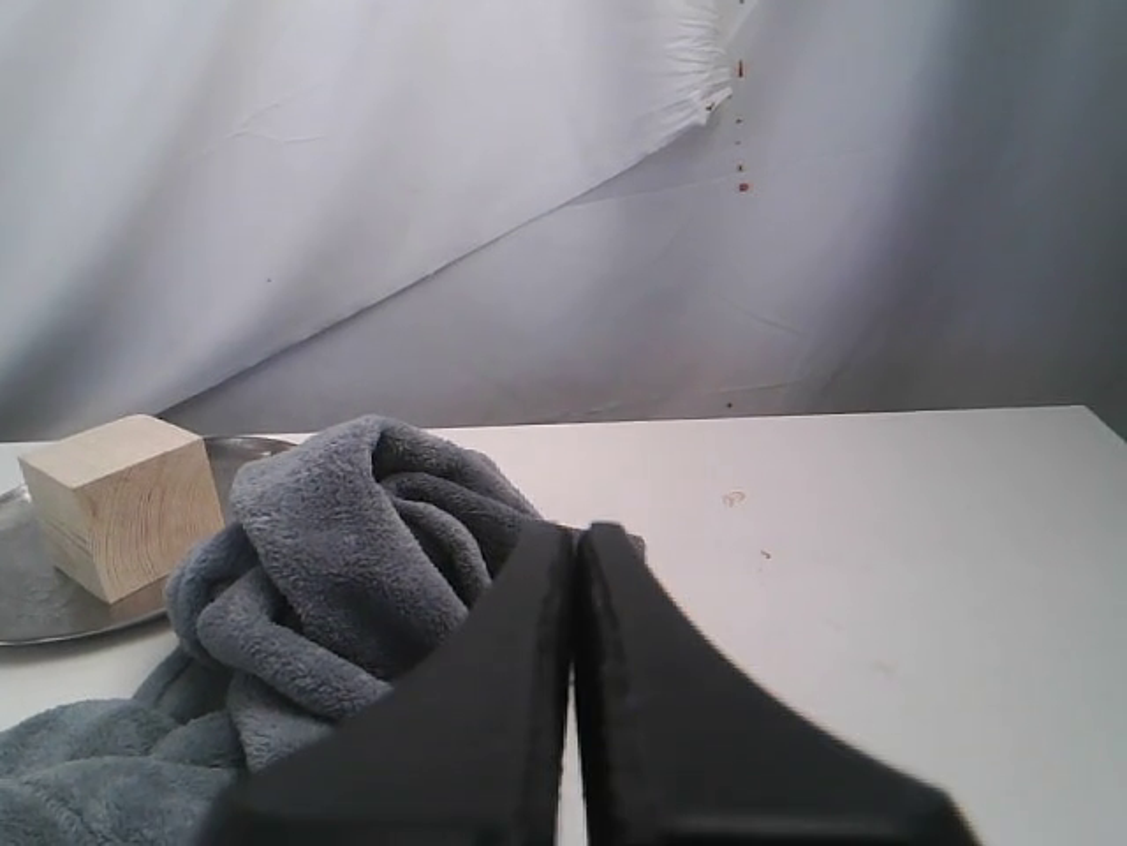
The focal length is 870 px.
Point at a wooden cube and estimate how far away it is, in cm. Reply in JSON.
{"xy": [124, 492], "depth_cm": 52.0}
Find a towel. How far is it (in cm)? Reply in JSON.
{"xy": [370, 536], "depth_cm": 37.8}
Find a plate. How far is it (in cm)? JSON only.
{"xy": [44, 607], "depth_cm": 52.7}
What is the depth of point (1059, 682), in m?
0.407
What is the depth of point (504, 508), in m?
0.446
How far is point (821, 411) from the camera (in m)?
0.963
